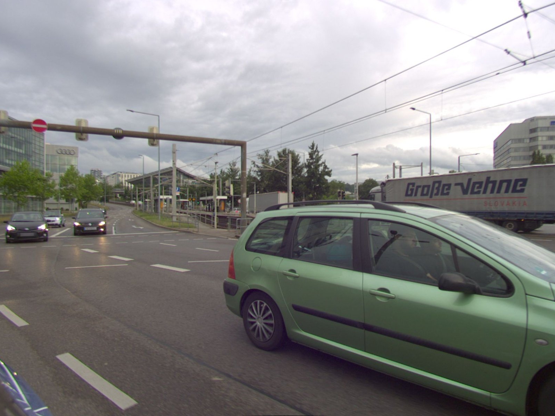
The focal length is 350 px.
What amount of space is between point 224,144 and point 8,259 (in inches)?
448

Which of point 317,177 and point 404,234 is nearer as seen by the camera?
point 404,234

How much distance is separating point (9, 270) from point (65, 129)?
9.43m

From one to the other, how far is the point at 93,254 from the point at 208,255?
160 inches

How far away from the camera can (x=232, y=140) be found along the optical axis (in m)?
19.8

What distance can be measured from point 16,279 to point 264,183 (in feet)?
200

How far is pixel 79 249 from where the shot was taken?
13.6m

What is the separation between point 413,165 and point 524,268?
53918 mm

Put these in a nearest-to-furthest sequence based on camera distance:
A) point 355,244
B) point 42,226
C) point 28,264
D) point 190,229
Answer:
point 355,244 → point 28,264 → point 42,226 → point 190,229

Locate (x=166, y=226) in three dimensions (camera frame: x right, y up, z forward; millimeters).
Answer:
(-8557, -1396, 26954)

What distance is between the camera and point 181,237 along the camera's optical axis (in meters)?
18.9

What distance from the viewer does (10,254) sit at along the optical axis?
12149 mm

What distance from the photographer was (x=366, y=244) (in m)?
2.92

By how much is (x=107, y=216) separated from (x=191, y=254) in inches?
551

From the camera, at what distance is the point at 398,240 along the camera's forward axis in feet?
8.76

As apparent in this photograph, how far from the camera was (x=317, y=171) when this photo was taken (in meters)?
56.3

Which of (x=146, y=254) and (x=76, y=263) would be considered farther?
(x=146, y=254)

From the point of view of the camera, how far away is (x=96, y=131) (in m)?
16.8

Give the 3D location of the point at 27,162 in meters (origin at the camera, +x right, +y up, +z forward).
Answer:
(-39.84, 7.17, 56.44)

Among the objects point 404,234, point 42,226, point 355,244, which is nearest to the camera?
point 404,234

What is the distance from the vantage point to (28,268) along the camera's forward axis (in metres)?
9.28

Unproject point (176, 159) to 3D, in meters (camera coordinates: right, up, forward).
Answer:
(-9.53, 4.45, 32.81)

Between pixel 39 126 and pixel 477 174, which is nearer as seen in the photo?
pixel 39 126
